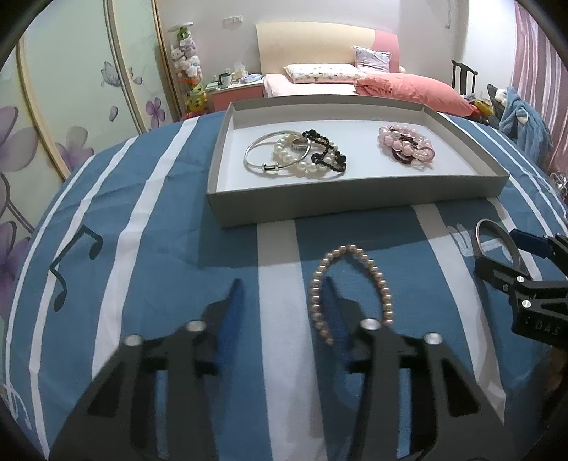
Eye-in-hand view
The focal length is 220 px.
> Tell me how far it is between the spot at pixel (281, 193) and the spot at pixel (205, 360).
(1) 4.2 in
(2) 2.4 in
(1)
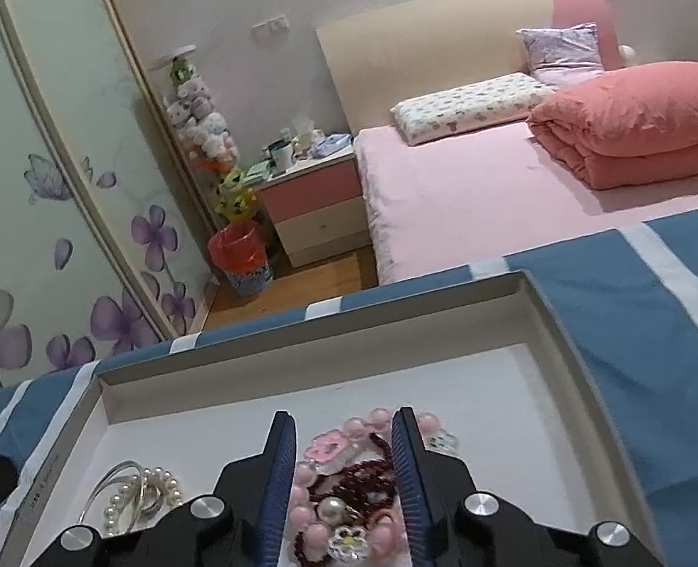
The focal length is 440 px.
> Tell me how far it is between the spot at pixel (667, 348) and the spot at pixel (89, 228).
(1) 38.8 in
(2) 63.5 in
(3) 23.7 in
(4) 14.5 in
(2)
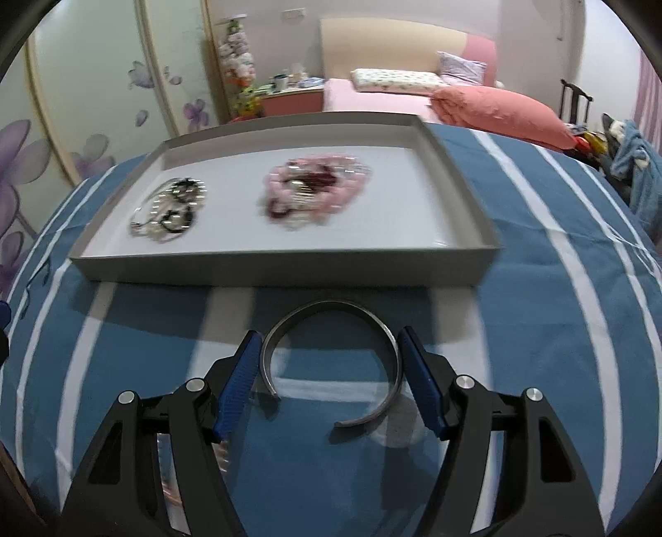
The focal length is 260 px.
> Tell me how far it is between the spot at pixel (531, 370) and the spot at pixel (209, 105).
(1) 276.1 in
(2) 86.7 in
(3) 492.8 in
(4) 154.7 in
(2)
